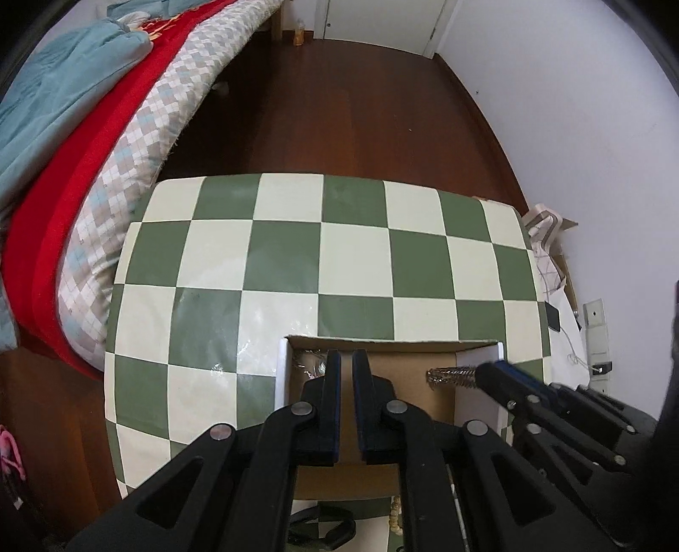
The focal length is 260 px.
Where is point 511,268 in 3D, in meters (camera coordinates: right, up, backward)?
(0.227, 0.026, -0.296)

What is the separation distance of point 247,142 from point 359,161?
432mm

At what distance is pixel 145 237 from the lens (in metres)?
0.236

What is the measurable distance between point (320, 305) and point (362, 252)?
0.071 meters

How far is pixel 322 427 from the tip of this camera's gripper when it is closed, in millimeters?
58

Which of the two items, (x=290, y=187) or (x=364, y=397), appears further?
(x=290, y=187)

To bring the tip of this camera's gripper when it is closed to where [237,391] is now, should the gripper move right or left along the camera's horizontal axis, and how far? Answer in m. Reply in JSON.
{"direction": "left", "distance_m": 0.095}

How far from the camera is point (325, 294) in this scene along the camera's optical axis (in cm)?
24.9

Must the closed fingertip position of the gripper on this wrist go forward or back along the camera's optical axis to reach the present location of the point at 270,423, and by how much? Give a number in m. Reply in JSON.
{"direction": "back", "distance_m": 0.060}

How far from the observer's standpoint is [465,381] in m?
0.159

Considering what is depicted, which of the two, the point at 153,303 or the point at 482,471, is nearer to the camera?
the point at 482,471

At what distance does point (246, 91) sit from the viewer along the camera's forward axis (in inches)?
36.66

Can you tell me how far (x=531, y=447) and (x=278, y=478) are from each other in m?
0.092

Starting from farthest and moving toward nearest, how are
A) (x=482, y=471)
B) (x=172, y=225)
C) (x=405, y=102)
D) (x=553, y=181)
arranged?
(x=405, y=102) > (x=553, y=181) > (x=172, y=225) > (x=482, y=471)

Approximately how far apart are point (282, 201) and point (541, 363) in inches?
15.28

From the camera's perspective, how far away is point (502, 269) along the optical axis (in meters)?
0.293

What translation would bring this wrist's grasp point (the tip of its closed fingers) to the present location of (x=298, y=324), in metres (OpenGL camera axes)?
(-0.039, 0.001, -0.107)

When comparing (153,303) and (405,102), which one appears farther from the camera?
(405,102)

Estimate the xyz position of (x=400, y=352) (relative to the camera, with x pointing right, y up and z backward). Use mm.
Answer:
(57, -62, -241)

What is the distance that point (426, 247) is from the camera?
0.282 m

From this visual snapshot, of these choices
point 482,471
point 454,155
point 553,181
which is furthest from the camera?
point 454,155

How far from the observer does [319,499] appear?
0.135 m

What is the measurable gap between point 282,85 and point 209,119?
41.2 cm

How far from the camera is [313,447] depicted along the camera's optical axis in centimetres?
6.6

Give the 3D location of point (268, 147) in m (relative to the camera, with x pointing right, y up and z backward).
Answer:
(-0.268, 0.517, -0.831)

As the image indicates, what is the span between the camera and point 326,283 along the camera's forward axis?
0.828 ft

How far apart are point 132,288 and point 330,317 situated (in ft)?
0.730
